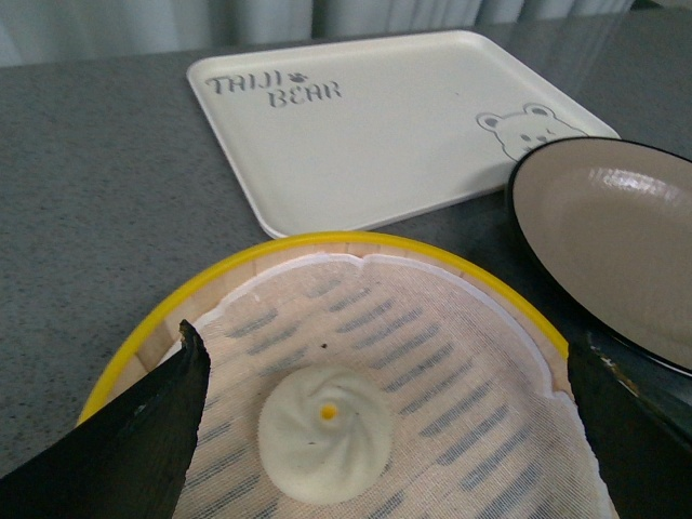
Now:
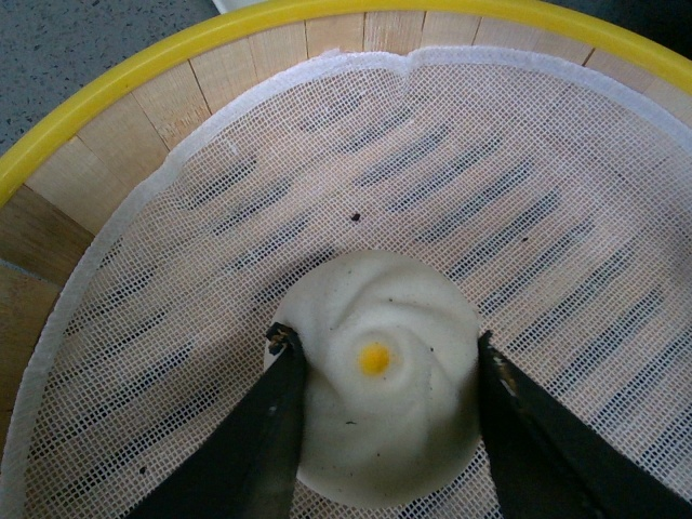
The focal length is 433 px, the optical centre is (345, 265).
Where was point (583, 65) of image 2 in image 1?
[459, 278]
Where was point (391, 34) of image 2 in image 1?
[360, 251]
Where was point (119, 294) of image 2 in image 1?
hidden
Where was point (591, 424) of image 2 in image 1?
[460, 486]
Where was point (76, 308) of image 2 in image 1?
hidden
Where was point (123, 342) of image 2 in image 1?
hidden
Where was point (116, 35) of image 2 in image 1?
[181, 216]
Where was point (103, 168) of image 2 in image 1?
[191, 307]
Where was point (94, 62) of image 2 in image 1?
[165, 232]
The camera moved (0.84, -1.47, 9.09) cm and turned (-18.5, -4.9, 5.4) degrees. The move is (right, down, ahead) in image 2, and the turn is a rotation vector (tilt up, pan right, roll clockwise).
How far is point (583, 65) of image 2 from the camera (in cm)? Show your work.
Same point in image 1: (459, 278)
Lens distortion: small
Without the rotation = (459, 278) rotated by (18.5, 4.9, -5.4) degrees = (500, 119)
Disparity in x = 500 - 583 = -83 px
Pixels from centre = 500 - 345 = 155 px
Depth = (focal length * move right - pixels from centre * move ahead) / disparity = (433 * 0.84 - 155 * 9.09) / (-83) = (363.72 - 1408.95) / (-83) = -1045.23 / (-83) = 12.6 cm
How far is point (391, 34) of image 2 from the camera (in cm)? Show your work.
Same point in image 1: (360, 251)
Lens distortion: small
Without the rotation = (360, 251) rotated by (18.5, 4.9, -5.4) degrees = (391, 101)
Disparity in y = 101 - 34 = 67 px
Pixels from centre = 101 - 265 = -164 px
Depth = (focal length * move down - pixels from centre * move ahead) / disparity = (433 * (-1.47) - (-164) * 9.09) / 67 = (-636.51 - (-1490.76)) / 67 = 854.25 / 67 = 12.8 cm
